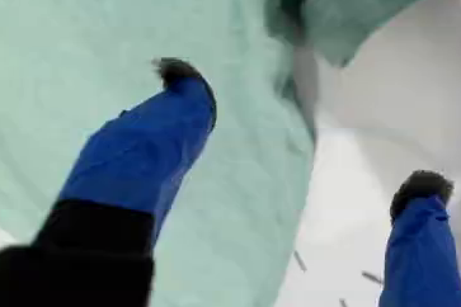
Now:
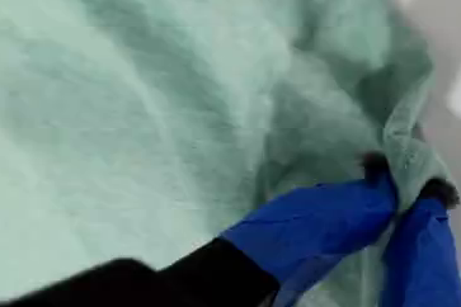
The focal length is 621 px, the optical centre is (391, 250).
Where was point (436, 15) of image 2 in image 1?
out of view
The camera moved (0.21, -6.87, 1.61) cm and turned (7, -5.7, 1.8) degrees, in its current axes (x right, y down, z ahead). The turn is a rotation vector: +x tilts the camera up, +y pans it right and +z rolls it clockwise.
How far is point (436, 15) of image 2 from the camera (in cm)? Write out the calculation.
Match in image 1: out of view, so can't triangulate
Depth ≈ 15.6 cm
